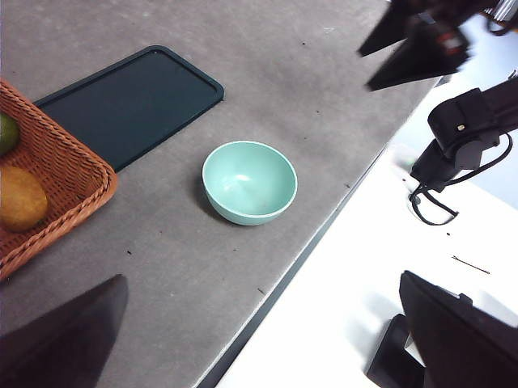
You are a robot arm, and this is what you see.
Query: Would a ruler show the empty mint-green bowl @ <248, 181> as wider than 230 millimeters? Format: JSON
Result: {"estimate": false}
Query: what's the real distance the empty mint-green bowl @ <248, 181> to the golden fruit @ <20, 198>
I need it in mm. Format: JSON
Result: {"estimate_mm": 268}
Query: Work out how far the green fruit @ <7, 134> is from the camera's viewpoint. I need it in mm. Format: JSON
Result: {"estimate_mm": 425}
